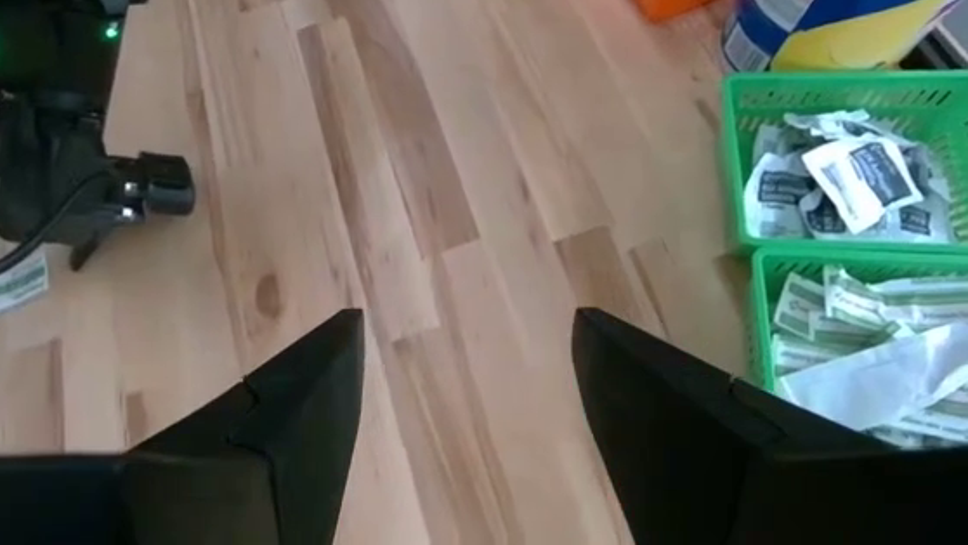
- the thin white packet at (866, 389) distance from viewpoint: 27.6cm
- required lateral move for the thin white packet at (866, 389): right
- Image-frame vertical shift to point the jaws at the thin white packet at (866, 389): down
